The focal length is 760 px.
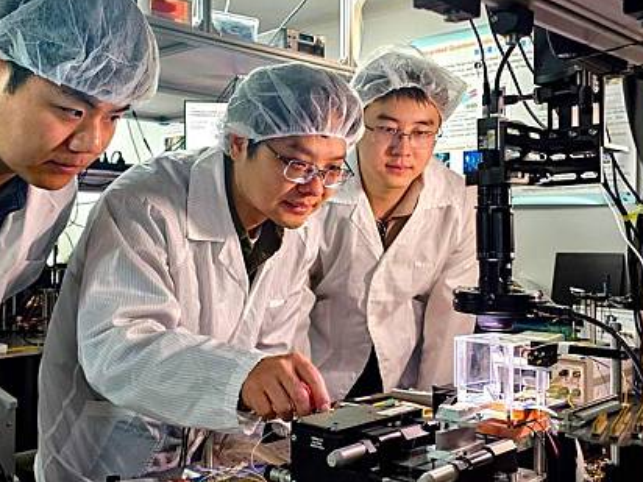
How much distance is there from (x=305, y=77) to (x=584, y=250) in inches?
94.5

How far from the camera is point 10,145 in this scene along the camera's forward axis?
130cm

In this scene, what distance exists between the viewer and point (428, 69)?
202cm

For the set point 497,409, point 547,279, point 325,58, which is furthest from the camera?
point 547,279

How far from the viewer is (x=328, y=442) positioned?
1002mm

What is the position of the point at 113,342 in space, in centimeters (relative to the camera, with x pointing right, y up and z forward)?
(-36, -18, 131)

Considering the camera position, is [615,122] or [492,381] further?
[615,122]

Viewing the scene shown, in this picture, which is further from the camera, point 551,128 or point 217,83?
point 217,83

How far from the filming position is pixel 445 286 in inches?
81.4

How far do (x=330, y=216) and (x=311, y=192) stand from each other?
0.41 m

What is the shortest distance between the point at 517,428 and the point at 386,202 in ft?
3.61

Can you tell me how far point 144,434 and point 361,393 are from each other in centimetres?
66

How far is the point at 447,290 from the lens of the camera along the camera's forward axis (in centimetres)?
206

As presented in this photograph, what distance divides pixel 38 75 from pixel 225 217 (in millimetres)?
496

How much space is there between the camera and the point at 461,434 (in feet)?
3.33

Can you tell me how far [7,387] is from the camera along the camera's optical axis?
3253 millimetres

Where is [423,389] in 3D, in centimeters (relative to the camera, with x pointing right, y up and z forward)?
(26, -38, 195)

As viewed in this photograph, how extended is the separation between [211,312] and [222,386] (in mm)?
373

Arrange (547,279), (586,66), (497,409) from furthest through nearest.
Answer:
(547,279) > (497,409) > (586,66)

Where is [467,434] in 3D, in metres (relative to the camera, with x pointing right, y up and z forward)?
(0.19, -0.26, 1.02)

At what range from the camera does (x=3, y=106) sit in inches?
51.4

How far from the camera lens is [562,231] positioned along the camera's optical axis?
3.71 metres

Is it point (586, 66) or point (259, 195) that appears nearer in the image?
point (586, 66)
